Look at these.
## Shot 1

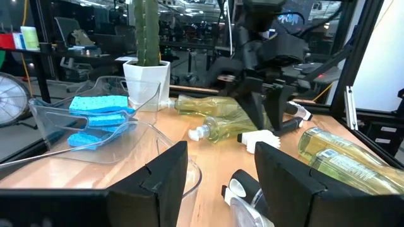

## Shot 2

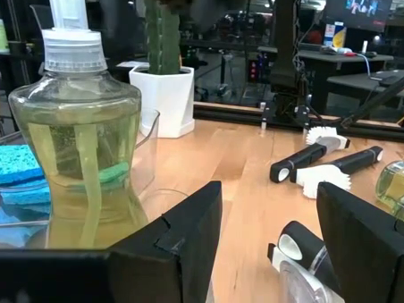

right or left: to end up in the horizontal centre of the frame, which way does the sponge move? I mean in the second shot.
Right.
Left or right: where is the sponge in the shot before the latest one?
Left.
